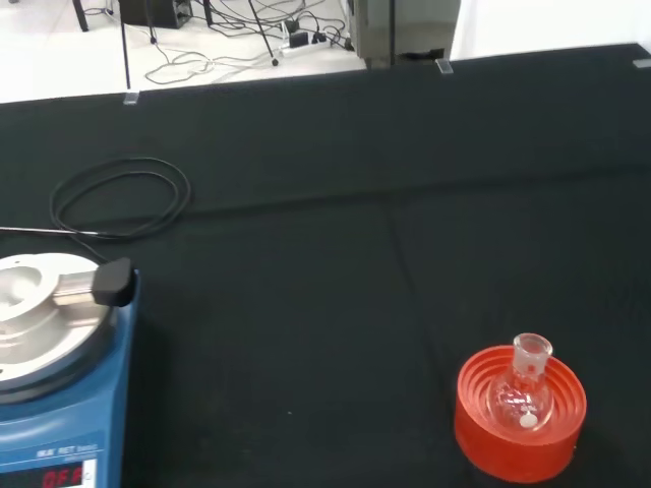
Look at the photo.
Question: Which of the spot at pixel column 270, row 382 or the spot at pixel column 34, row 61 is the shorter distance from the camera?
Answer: the spot at pixel column 270, row 382

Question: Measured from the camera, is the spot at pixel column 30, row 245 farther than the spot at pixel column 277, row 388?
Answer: yes

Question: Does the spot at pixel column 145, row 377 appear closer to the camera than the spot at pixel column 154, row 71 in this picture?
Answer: yes

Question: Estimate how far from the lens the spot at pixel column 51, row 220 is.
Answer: about 74.7 centimeters

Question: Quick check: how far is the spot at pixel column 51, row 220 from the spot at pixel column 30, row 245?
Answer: about 4.7 centimeters

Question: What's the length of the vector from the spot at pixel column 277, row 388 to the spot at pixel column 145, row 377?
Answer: about 12.1 centimeters

